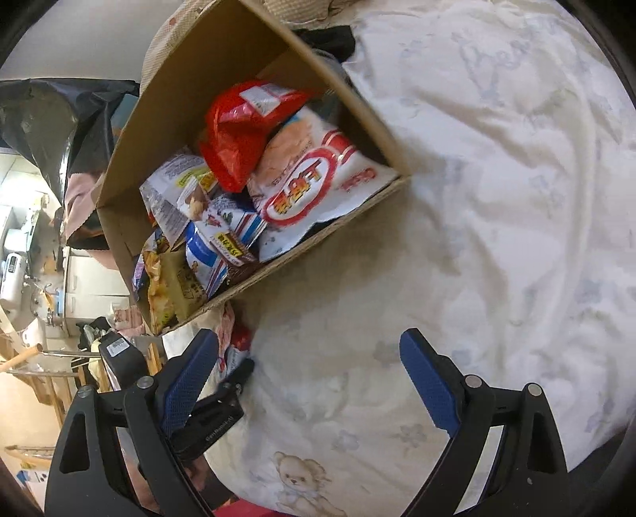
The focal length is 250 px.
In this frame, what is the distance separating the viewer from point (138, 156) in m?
0.197

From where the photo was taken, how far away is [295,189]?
15.3 centimetres

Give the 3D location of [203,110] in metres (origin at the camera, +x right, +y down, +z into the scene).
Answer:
(-0.109, -0.160, 0.202)

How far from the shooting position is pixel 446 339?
5.44 inches

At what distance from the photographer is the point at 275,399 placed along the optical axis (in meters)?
0.222

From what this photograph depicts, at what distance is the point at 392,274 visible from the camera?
16.8cm

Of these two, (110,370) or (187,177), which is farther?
(187,177)

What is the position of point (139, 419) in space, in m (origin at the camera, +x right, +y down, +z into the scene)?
(-0.050, 0.046, 0.048)

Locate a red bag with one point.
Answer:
[243,127]

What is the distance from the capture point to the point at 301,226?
0.159 metres

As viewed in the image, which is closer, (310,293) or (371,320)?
(371,320)

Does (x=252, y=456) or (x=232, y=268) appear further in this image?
(x=252, y=456)

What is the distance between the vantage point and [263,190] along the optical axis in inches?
6.83

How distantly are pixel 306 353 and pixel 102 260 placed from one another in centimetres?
70.2

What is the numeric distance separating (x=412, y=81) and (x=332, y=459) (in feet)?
1.137

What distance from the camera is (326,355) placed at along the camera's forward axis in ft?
0.636

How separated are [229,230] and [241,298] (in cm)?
11.7

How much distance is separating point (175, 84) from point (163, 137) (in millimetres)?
73
